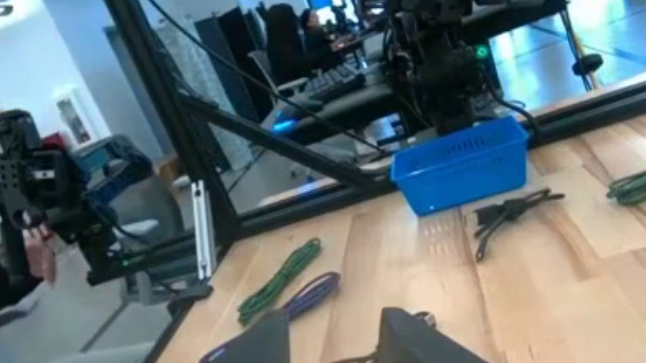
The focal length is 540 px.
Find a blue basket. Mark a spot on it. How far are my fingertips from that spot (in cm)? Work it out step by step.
Where the fingertips would meet: pixel (339, 331), depth: about 10.9 cm
Blue basket: pixel (465, 167), depth: about 59.1 cm
Forward = object depth - fingertip depth = 59.1 - 10.9 = 48.2 cm
Right of the fingertips: about 18.6 cm
Down from the fingertips: about -9.9 cm
Straight-line distance = sqrt(forward^2 + right^2 + down^2) = sqrt(48.2^2 + 18.6^2 + (-9.9)^2) = 52.6 cm
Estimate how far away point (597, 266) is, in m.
0.414
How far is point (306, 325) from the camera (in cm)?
50.9
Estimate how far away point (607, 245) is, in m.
0.433
